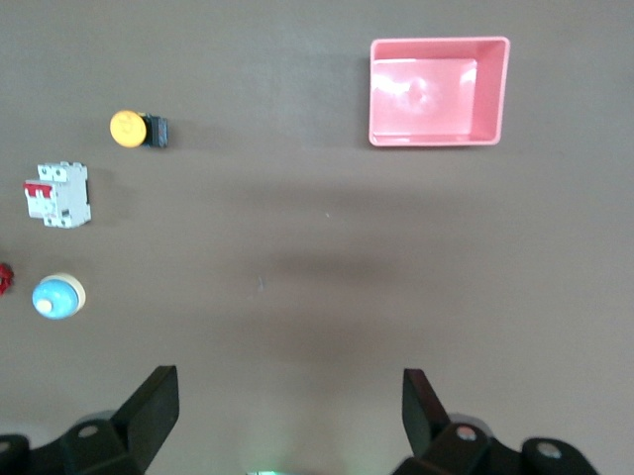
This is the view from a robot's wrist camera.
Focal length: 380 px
**Suppose two copies of the pink box near x=437, y=88 slid sideways at the same speed in opposite directions. Which way, right or left, is the one that exits the photo first going?**
right

**The pink box near x=437, y=88 would vanish from the frame earliest under a pan in which direction, left or right?**
left

**If the robot shifts sideways to the camera's left, does it go away from or toward the yellow cap near x=129, y=129?**
toward

